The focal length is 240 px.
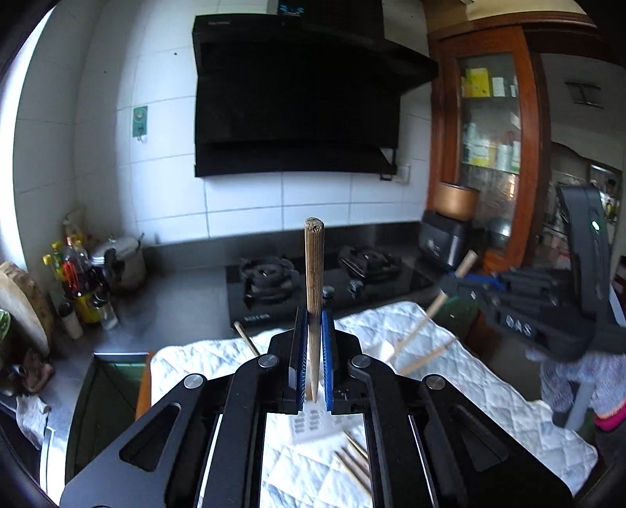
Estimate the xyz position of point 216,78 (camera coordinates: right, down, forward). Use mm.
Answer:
(-354, -627, 644)

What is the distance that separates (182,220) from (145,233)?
18.4 centimetres

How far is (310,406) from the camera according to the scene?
0.843ft

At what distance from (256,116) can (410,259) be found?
89.7 cm

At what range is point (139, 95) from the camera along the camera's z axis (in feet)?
2.015

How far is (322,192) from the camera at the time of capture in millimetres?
1058

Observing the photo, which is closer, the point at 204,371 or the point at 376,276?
the point at 204,371

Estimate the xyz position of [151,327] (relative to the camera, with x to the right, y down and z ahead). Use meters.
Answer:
(-0.481, 0.219, 0.563)

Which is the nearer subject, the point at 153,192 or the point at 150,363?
the point at 150,363

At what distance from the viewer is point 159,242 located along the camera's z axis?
2.857 ft

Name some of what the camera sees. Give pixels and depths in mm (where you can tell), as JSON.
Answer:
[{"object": "wooden chopstick", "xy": [313, 269]}, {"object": "quilted cloth", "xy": [469, 386], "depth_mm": 381}, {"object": "white slotted utensil holder", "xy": [313, 426], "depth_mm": 284}]

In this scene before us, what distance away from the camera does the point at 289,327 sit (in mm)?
628

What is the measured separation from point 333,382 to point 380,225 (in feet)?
3.898

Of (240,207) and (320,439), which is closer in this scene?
(320,439)

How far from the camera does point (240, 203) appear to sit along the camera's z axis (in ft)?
3.115

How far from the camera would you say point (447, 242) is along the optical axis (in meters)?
0.902

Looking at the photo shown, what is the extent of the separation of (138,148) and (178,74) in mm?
342

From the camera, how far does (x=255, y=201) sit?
38.12 inches
